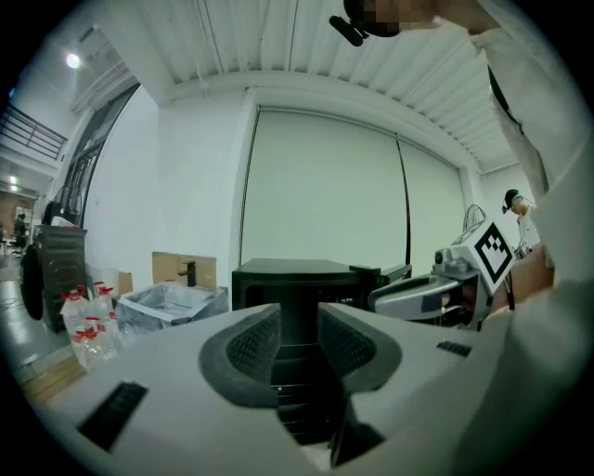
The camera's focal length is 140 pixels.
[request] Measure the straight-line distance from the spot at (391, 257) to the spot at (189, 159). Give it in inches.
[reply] 82.8 in.
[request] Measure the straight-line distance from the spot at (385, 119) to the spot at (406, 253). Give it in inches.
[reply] 63.8 in.
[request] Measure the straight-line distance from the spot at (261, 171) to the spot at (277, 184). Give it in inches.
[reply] 7.9 in.
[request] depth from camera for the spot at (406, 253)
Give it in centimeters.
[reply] 132.8 cm.
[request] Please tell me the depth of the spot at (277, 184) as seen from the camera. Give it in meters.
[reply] 1.182 m.
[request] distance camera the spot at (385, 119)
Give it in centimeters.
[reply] 122.9 cm.
